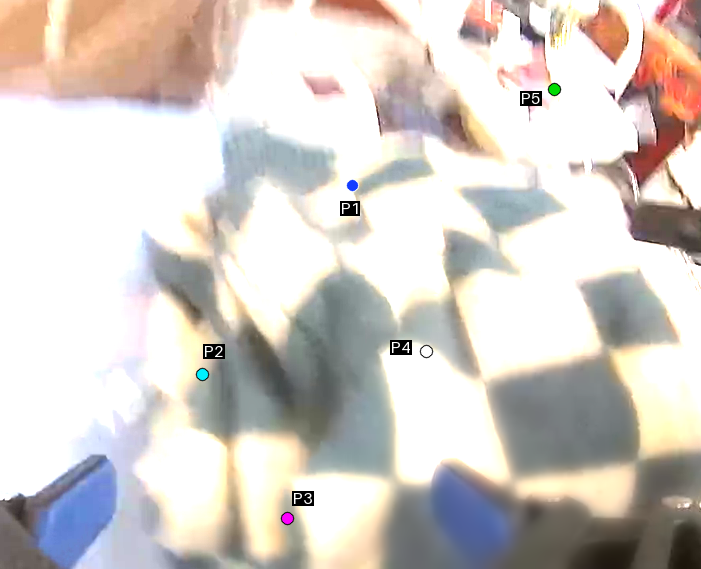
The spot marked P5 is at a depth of 32.4 in.
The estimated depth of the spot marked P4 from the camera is 7.6 in.
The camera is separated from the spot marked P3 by 6.4 in.
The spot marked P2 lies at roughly 8.8 in from the camera.
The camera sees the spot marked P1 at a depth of 11.0 in.
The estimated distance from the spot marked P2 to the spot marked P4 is 3.5 in.
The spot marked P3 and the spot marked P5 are 32.4 in apart.
